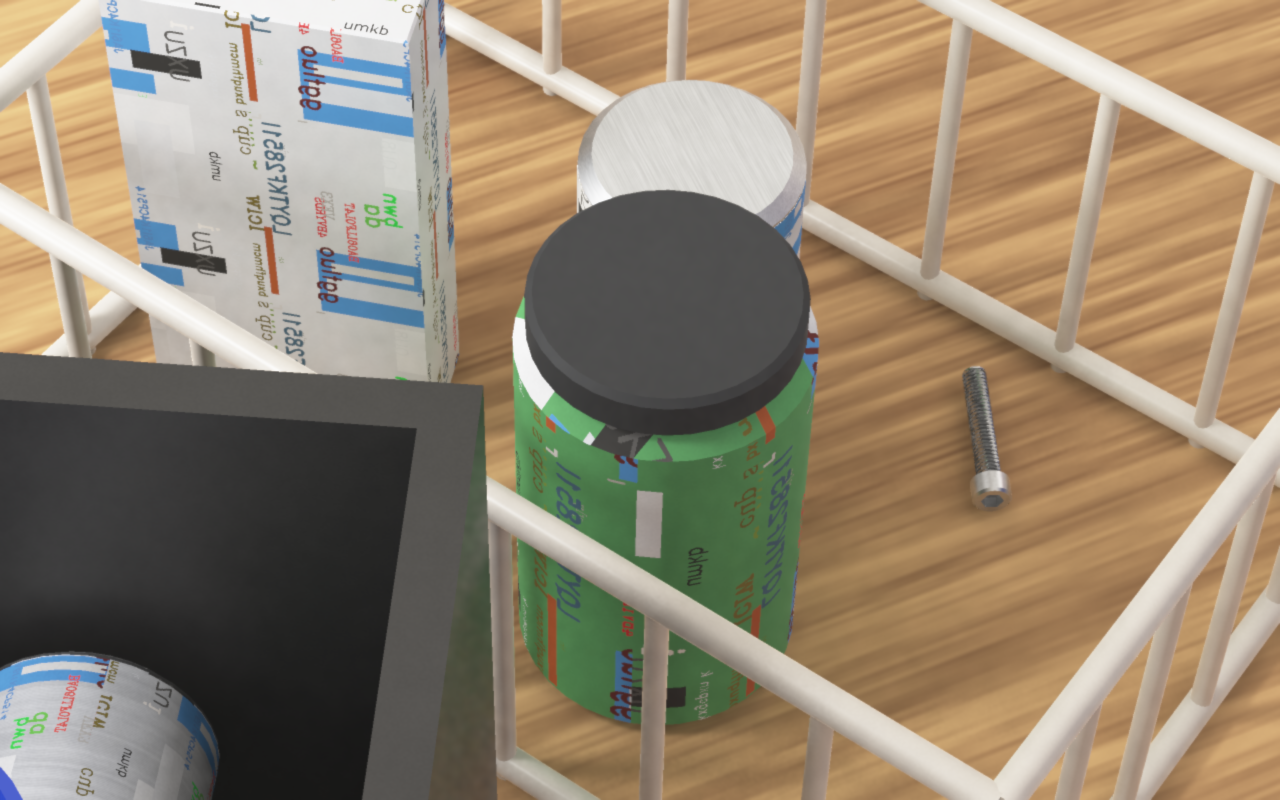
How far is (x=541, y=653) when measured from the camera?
950 millimetres

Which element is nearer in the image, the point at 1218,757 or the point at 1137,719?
the point at 1137,719

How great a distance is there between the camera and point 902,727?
31.34 inches

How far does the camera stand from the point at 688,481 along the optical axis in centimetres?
85.4

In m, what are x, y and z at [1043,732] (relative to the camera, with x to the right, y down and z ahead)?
(0.099, 0.082, 0.795)

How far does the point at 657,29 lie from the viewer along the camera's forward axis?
1.13 meters

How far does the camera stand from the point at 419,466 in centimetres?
73.7

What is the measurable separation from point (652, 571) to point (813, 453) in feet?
0.47

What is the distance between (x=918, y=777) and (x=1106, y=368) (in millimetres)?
268

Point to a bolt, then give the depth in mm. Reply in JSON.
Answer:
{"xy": [984, 444], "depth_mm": 1009}

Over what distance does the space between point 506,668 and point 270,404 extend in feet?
0.57

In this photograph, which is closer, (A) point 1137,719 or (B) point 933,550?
(A) point 1137,719

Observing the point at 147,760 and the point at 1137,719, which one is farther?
the point at 1137,719

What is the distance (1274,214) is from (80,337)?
0.41m

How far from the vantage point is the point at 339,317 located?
0.98 metres

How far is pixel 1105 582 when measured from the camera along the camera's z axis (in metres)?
0.99

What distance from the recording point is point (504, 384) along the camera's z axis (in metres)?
1.03

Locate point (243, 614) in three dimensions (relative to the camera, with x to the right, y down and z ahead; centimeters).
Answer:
(-9.9, 5.4, 80.9)
